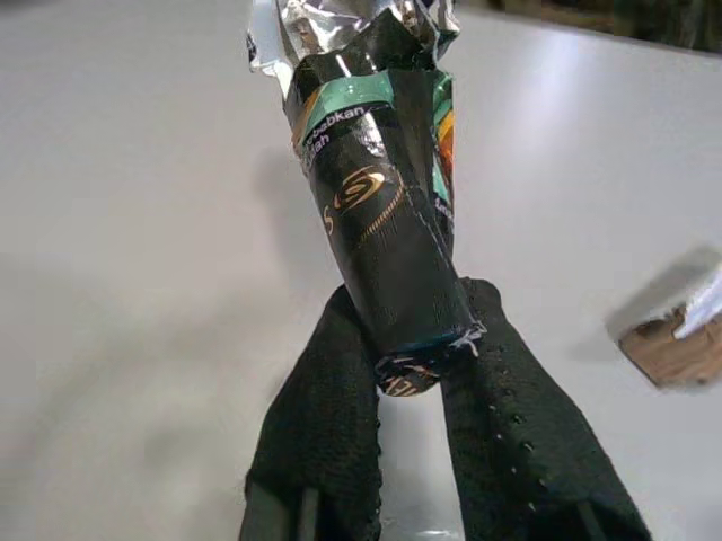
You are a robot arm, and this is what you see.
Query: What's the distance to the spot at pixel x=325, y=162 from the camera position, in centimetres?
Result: That's 9.1 cm.
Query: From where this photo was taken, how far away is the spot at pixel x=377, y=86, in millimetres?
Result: 93 mm or so.
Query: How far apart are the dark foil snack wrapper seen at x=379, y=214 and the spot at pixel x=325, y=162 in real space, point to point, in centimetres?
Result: 1.9 cm
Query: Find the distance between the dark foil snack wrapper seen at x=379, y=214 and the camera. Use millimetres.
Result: The depth is 81 mm.
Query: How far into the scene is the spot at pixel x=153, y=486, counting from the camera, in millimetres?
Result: 148 mm from the camera.
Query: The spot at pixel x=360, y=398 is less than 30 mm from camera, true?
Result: no
